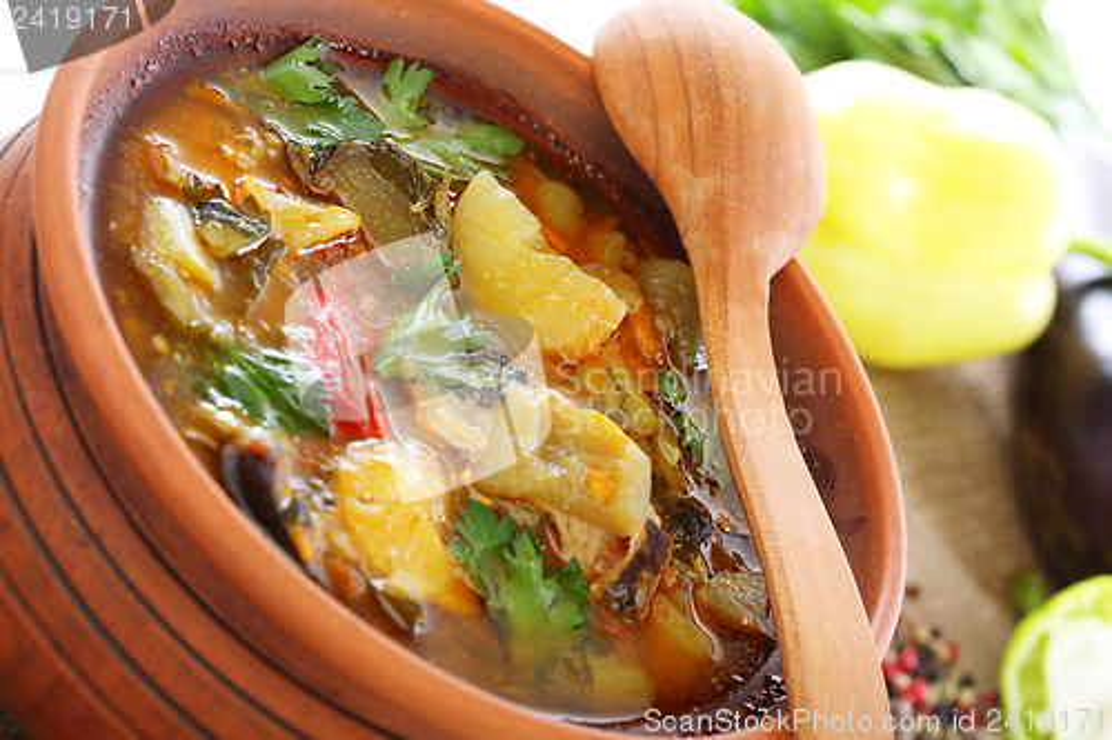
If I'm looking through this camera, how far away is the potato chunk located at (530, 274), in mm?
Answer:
246 mm
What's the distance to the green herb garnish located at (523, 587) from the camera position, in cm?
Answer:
21 cm
